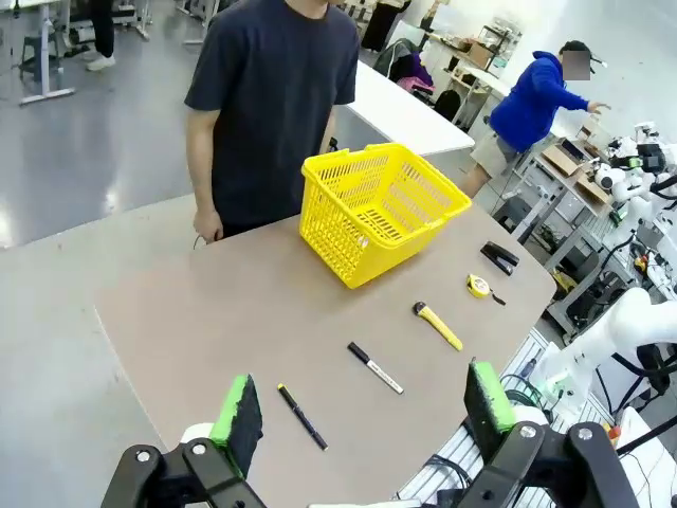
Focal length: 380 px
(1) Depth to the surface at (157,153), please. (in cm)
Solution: 214.4 centimeters, roughly.
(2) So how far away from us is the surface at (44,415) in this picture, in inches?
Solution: Its depth is about 41.6 inches.
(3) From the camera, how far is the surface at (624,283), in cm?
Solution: Its depth is about 210.7 centimeters.
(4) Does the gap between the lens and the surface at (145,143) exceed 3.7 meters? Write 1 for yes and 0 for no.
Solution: 0
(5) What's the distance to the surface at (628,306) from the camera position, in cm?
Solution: 83.0 centimeters, roughly.
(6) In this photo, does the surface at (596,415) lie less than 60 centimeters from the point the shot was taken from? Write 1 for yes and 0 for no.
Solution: 0
